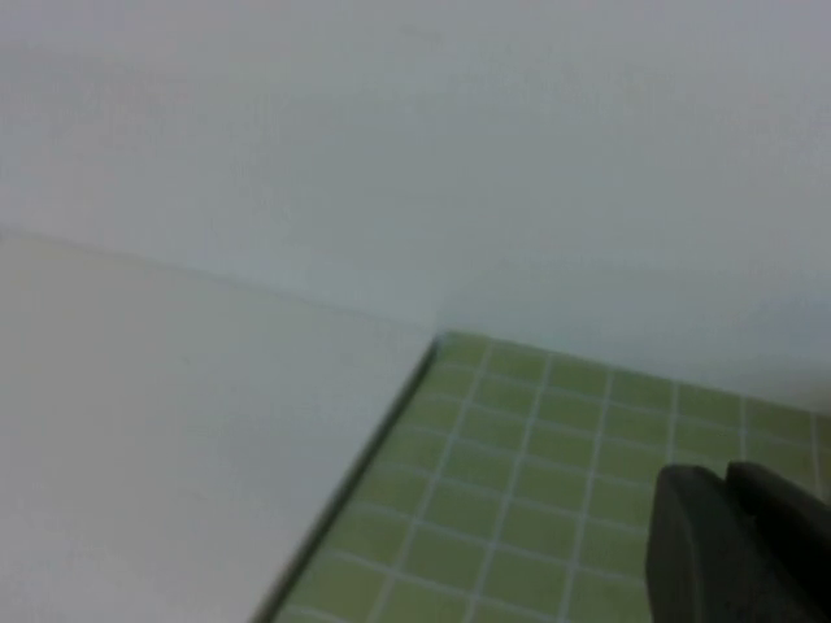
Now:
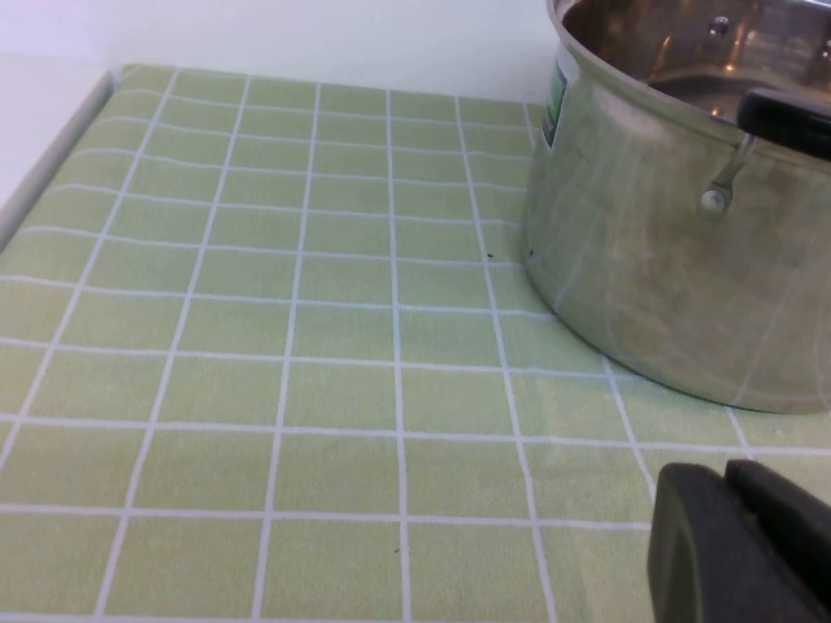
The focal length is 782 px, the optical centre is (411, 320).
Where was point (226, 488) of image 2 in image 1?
out of view
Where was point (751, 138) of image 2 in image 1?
out of view
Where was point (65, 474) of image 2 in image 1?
out of view
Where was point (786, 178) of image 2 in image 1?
out of view
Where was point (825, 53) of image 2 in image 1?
out of view
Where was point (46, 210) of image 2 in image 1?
[378, 490]
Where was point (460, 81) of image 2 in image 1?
[750, 384]
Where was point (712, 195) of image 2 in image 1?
out of view
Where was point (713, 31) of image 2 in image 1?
out of view
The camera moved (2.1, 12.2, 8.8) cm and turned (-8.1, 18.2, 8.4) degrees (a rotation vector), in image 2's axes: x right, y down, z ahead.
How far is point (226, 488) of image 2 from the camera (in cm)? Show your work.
Same point in image 1: out of view, so can't triangulate
Depth by eye ≈ 31.4 cm
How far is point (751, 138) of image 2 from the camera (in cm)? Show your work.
Same point in image 1: out of view, so can't triangulate
Depth by eye ≈ 27.6 cm
